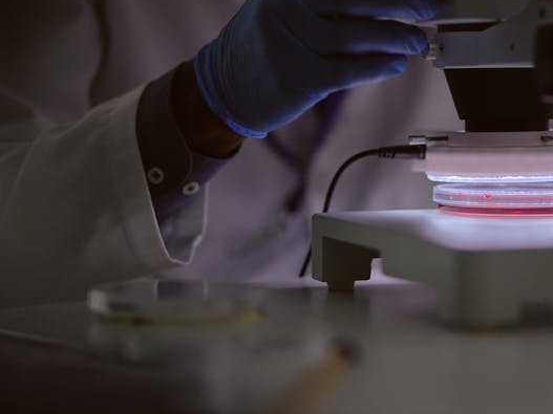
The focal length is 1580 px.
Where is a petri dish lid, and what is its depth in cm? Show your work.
Location: (176, 300)
Opposite edges: (88, 300), (262, 300)
Apparent span = 262 - 88 = 174 px
Real span: about 9.0 cm
Depth = focal length * real span / apparent span = 1580 * 9.0 / 174 = 81.7 cm
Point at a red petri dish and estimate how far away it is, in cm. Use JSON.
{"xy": [511, 200], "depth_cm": 89.9}
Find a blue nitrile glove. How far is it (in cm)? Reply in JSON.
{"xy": [315, 30], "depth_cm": 95.9}
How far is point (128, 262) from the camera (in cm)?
105.2
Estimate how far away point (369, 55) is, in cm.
96.7
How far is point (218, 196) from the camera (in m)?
1.270
